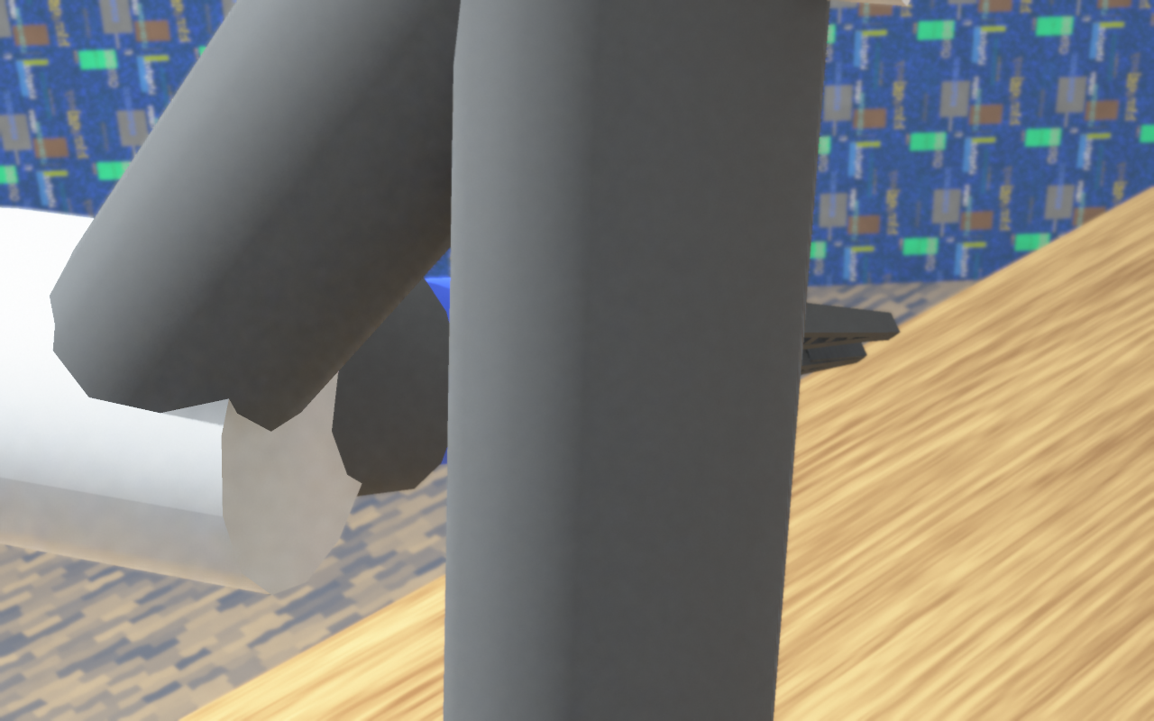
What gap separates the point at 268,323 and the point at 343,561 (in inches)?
85.59

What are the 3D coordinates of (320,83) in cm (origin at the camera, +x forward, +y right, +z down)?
(31.0, -4.3, -4.7)

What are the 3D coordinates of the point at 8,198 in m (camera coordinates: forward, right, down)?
(3.055, -0.945, -0.269)

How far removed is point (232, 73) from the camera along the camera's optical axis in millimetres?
327

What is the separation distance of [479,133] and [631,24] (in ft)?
0.108

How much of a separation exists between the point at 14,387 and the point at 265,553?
0.209ft

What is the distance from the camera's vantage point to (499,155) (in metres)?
0.284

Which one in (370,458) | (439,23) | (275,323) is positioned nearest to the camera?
(439,23)

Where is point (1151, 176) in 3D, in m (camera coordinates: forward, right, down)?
(3.099, 0.970, -0.311)

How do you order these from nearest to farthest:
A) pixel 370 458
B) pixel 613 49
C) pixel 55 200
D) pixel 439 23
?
pixel 613 49, pixel 439 23, pixel 370 458, pixel 55 200

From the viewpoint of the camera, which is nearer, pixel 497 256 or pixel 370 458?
pixel 497 256

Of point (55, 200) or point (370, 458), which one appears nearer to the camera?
point (370, 458)

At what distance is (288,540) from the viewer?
41.0cm

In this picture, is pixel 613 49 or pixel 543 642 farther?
pixel 543 642

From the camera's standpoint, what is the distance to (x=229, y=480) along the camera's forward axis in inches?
14.92

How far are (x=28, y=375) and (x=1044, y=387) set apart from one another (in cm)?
82.1

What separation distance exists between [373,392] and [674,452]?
15.5cm

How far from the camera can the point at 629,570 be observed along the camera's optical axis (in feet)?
0.968

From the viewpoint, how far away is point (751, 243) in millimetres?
284

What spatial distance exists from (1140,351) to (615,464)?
91.9 cm

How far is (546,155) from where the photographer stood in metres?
0.278

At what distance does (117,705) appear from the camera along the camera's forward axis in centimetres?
224.0

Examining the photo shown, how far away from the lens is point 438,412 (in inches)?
17.50
